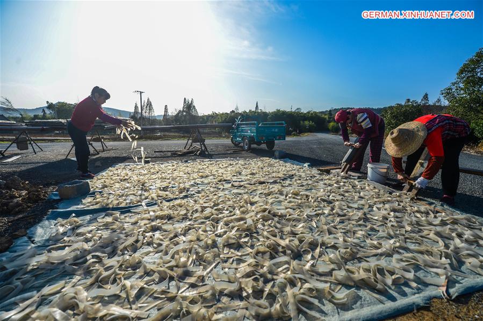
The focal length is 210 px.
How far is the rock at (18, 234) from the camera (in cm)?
257.7
